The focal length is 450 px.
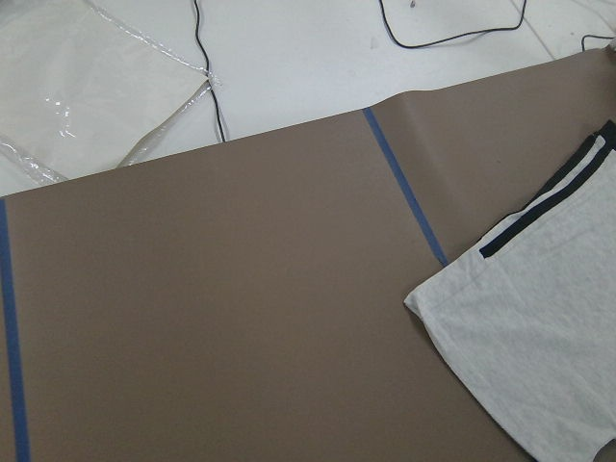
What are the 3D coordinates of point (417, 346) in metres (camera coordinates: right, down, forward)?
(0.103, 0.107, 0.422)

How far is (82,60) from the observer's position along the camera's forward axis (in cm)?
63.9

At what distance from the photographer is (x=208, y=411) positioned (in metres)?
0.383

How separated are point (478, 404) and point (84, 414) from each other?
0.344 metres

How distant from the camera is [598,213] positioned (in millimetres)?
501

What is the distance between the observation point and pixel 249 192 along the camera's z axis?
472 millimetres

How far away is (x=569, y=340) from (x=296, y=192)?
308mm

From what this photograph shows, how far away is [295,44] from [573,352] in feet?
1.854

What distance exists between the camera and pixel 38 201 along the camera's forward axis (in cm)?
44.7

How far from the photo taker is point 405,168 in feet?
1.646

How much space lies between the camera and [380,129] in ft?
1.707

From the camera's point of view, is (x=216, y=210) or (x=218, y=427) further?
(x=216, y=210)

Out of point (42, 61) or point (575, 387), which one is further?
point (42, 61)

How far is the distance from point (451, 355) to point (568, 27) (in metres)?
0.678

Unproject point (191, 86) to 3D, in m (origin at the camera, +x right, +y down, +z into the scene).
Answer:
(-0.169, -0.213, 0.645)

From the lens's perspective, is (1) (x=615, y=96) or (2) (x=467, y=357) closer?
(2) (x=467, y=357)

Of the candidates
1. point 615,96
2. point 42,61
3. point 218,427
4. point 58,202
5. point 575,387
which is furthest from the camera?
point 42,61

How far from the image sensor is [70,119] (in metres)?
0.598

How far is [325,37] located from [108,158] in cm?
38.4

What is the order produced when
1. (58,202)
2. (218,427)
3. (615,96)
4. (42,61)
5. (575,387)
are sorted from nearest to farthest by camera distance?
(218,427) → (575,387) → (58,202) → (615,96) → (42,61)

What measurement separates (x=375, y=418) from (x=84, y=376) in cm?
25.6

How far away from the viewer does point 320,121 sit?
1.698ft

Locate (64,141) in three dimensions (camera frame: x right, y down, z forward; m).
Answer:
(-0.318, -0.120, 0.584)
